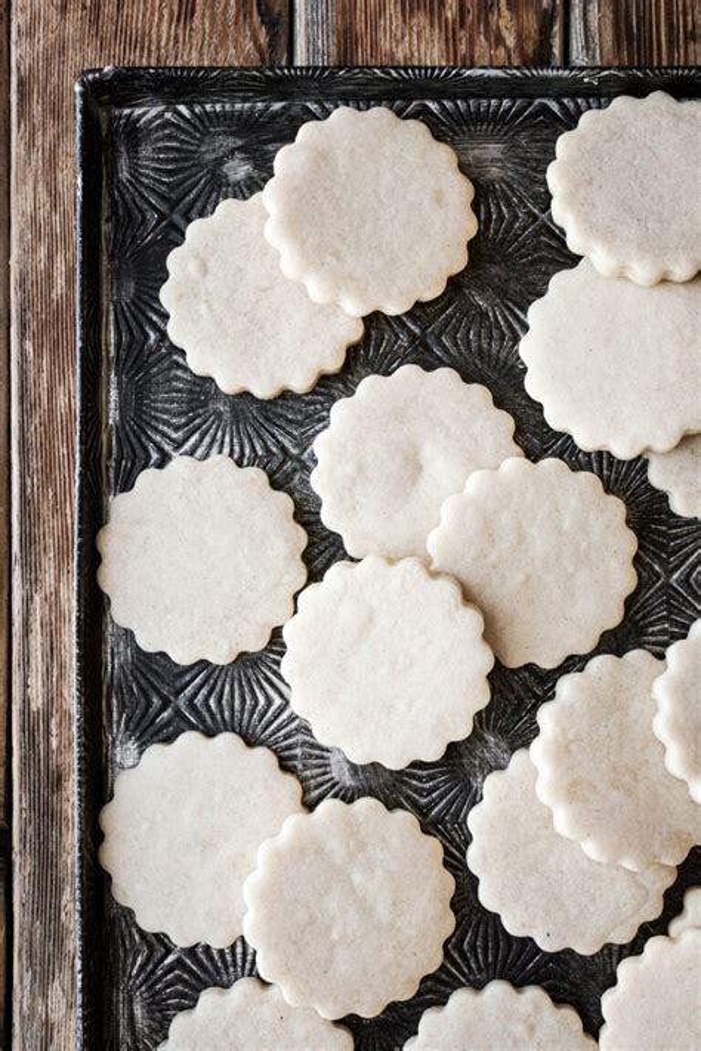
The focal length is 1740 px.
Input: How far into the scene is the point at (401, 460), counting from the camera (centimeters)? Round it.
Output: Looks like 57 cm.
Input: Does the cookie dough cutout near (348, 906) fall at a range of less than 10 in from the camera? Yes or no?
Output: No.
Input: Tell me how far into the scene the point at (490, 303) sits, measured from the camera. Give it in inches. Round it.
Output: The depth is 23 in.
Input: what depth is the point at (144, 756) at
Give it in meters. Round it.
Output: Looks like 0.57 m.
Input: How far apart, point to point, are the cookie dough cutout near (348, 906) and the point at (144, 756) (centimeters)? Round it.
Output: Best guess: 8 cm.
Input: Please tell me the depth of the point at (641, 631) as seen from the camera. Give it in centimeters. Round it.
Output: Around 57 cm.
